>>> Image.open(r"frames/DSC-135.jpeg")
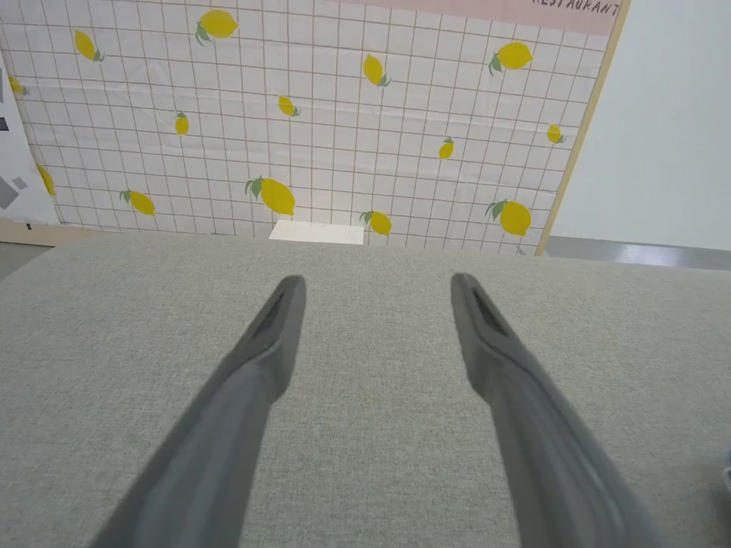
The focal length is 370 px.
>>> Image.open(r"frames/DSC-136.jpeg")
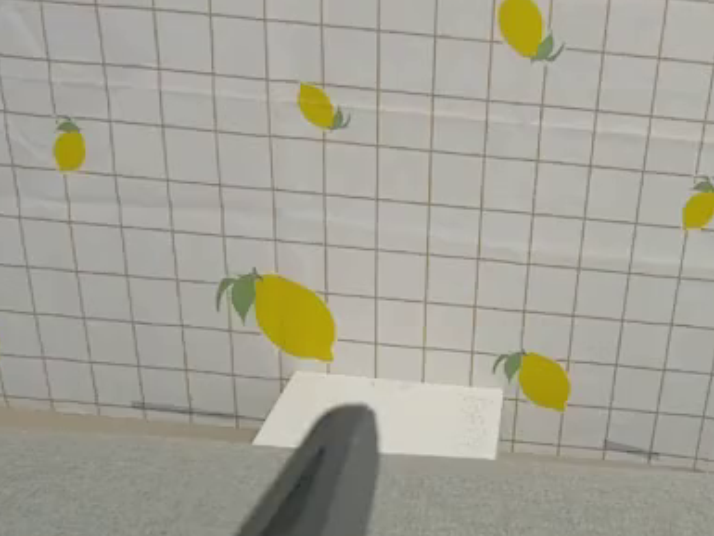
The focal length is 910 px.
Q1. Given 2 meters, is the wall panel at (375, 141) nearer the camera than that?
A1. Yes.

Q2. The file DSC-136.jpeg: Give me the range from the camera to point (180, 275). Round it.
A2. ~0.93 meters.

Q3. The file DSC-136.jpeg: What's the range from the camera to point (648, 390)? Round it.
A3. ~0.87 meters.

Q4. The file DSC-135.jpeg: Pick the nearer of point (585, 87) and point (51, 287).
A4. Point (51, 287).

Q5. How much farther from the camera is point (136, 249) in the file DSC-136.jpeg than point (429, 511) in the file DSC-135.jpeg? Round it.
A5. 0.75 meters.

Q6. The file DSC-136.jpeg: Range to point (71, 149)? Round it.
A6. ~0.90 meters.

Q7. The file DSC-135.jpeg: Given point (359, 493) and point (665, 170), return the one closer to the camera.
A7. Point (359, 493).

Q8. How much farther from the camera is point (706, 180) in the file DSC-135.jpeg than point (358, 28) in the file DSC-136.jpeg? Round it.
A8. 0.21 meters.

